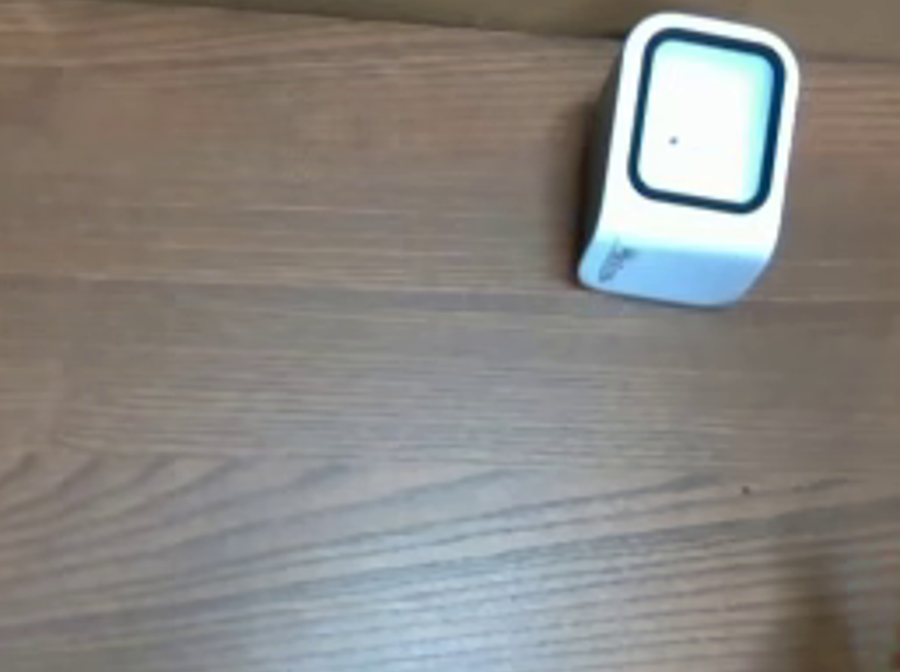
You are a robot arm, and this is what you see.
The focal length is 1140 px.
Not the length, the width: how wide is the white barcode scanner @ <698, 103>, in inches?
3.7 inches
